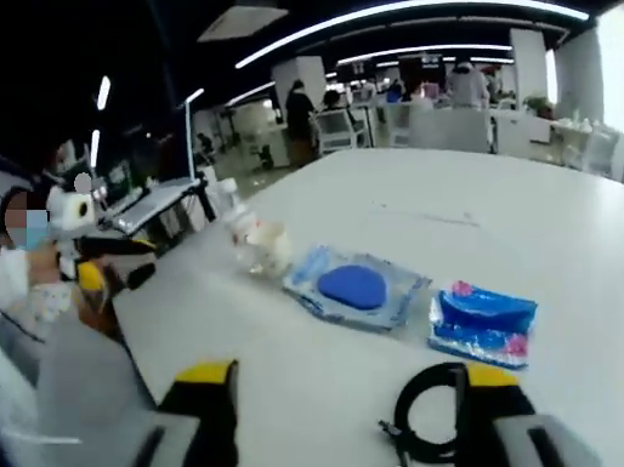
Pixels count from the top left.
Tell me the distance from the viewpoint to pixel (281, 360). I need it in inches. about 11.4 in
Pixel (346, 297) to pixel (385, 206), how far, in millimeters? about 309 mm
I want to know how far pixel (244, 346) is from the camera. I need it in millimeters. about 323 mm
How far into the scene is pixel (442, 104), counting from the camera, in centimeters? about 227.9 cm
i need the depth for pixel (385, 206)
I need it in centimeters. about 58.0 cm
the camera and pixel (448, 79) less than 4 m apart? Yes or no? yes
